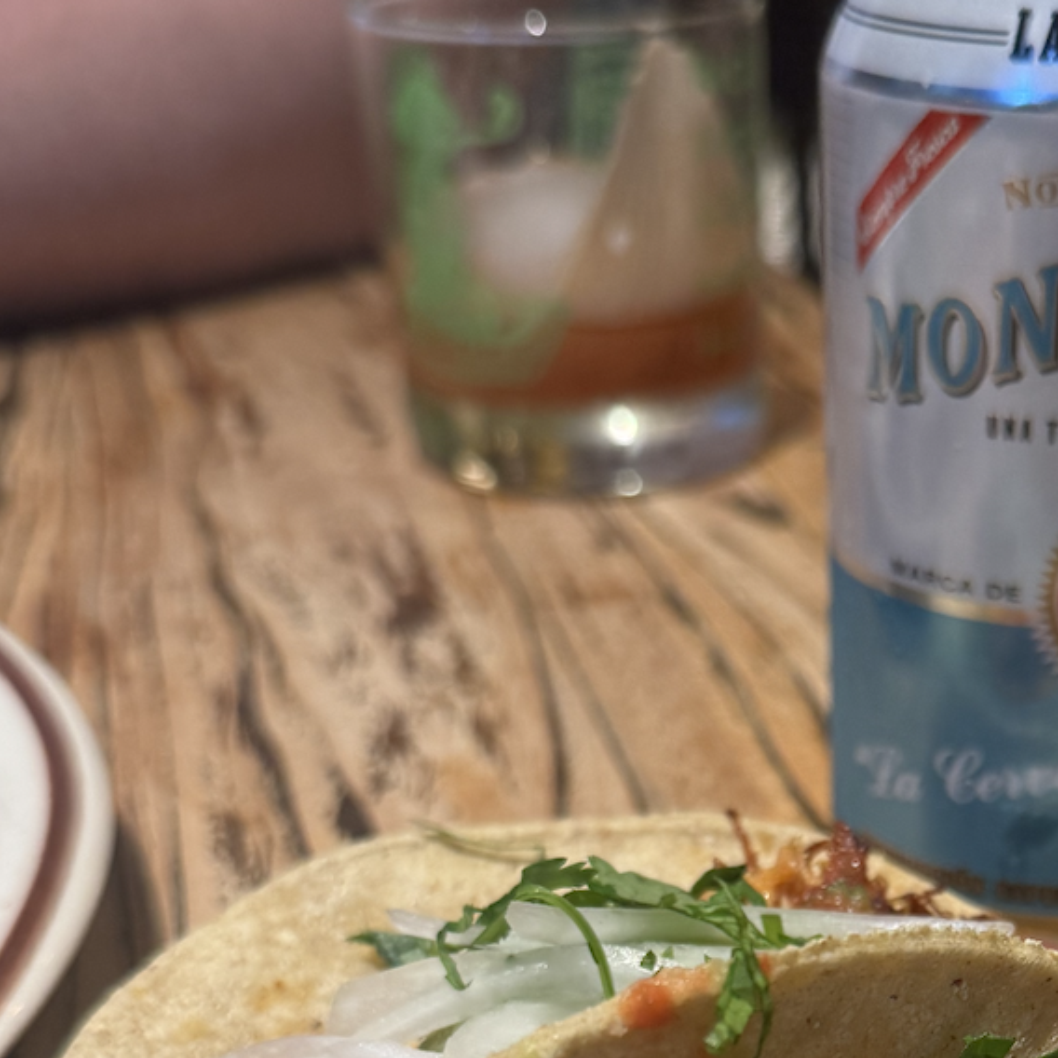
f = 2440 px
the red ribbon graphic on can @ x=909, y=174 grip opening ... 0.5 cm
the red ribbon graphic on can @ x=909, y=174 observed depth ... 27.1 cm
